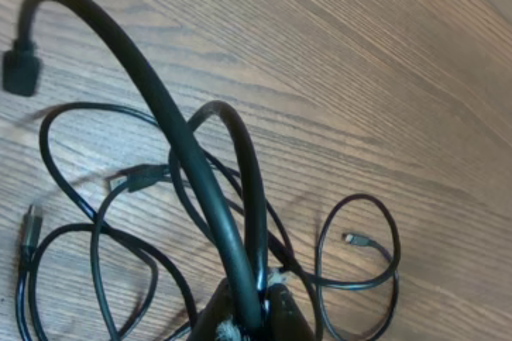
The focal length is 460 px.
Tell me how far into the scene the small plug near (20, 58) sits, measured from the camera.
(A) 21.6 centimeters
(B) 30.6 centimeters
(B) 30.6 centimeters
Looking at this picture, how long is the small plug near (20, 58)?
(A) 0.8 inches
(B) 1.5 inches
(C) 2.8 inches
(B) 1.5 inches
